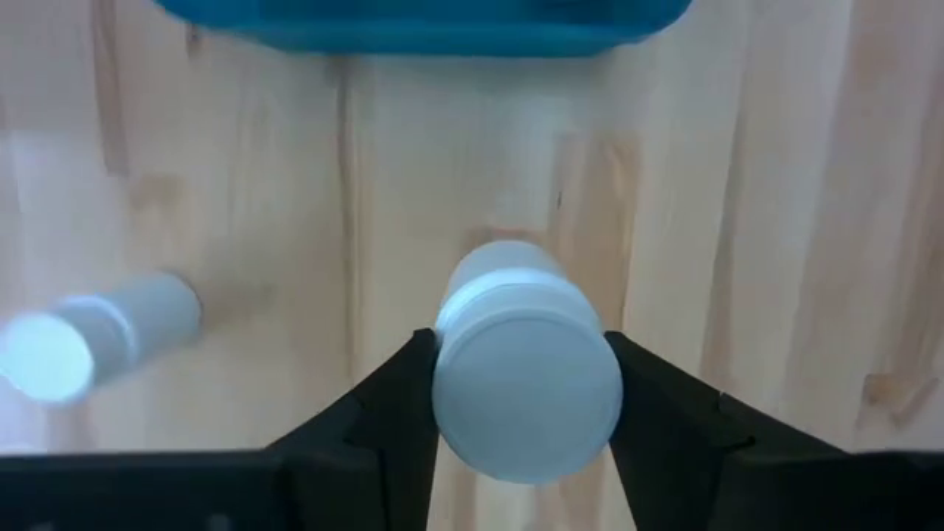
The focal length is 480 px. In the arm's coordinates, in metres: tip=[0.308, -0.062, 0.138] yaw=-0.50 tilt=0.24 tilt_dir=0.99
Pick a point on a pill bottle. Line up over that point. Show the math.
Pill bottle: at (525, 375)
Where the gripper would land: (520, 353)
Offset right in the image ≈ -0.001 m
Offset up in the image ≈ 0.002 m
Image right, in the arm's axes = (cos(yaw), sin(yaw)) = (cos(-0.50), sin(-0.50)) = (0.878, -0.479)
Image up, in the arm's axes = (-sin(yaw), cos(yaw)) = (0.479, 0.878)
Move = offset right * image right + offset up * image up = -0.001 * (0.878, -0.479) + 0.002 * (0.479, 0.878) = (0.000, 0.002) m
Target = tip + move = (0.308, -0.062) + (0.000, 0.002) = (0.308, -0.060) m
Length of the move = sqrt(0.000^2 + 0.002^2) = 0.002 m
Lined up to begin with (within 0.02 m)? 0.002 < 0.02, so yes
